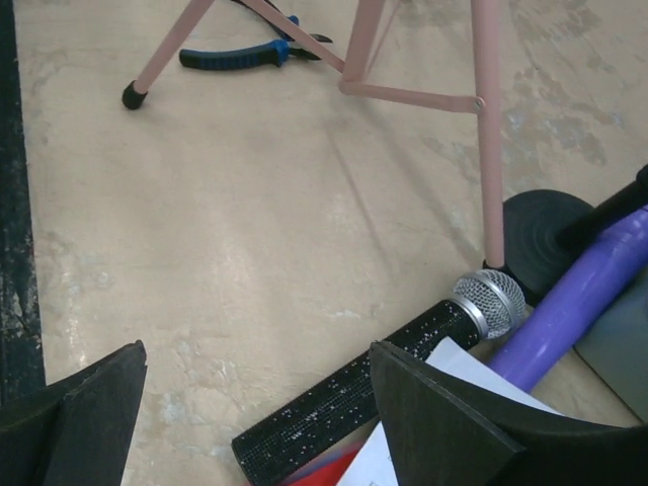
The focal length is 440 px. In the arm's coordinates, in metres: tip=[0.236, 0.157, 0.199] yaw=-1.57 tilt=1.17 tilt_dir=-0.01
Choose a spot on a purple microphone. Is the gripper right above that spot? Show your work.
Purple microphone: pixel (645, 235)
Spot straight below the gripper: (255, 408)
Error right in the image: about 0.282 m
Error up in the image: about 0.108 m
Image right, in the arm's axes = (cos(yaw), sin(yaw)) = (cos(-1.57), sin(-1.57)) = (0.001, -1.000)
Image up, in the arm's axes = (-sin(yaw), cos(yaw)) = (1.000, 0.001)
Move = error right * image right + error up * image up = 0.282 * (0.001, -1.000) + 0.108 * (1.000, 0.001) = (0.108, -0.282) m
Target = tip + move = (0.236, 0.157) + (0.108, -0.282) = (0.344, -0.125) m
Length of the move = sqrt(0.108^2 + (-0.282)^2) = 0.302 m
Lined up (within 0.02 m)? 0.302 >= 0.02, so no
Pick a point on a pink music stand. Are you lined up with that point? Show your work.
Pink music stand: pixel (484, 103)
Spot straight below the gripper: (255, 408)
Error right in the image: about 0.141 m
Error up in the image: about 0.162 m
Image right, in the arm's axes = (cos(yaw), sin(yaw)) = (cos(-1.57), sin(-1.57)) = (0.001, -1.000)
Image up, in the arm's axes = (-sin(yaw), cos(yaw)) = (1.000, 0.001)
Move = error right * image right + error up * image up = 0.141 * (0.001, -1.000) + 0.162 * (1.000, 0.001) = (0.162, -0.141) m
Target = tip + move = (0.236, 0.157) + (0.162, -0.141) = (0.398, 0.016) m
Length of the move = sqrt(0.162^2 + (-0.141)^2) = 0.215 m
Lined up (within 0.02 m)? 0.215 >= 0.02, so no
